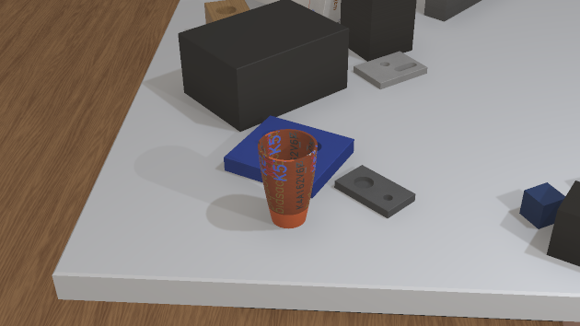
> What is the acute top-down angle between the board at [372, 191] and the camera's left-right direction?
47 degrees
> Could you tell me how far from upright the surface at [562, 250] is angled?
0 degrees
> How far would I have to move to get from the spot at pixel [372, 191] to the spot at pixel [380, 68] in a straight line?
0.231 m
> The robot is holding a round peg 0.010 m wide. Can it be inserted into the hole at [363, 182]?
Yes
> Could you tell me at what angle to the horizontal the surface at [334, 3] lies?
76 degrees
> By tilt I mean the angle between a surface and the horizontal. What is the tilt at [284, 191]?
83 degrees
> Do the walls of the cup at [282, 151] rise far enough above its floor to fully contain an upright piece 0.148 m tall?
No
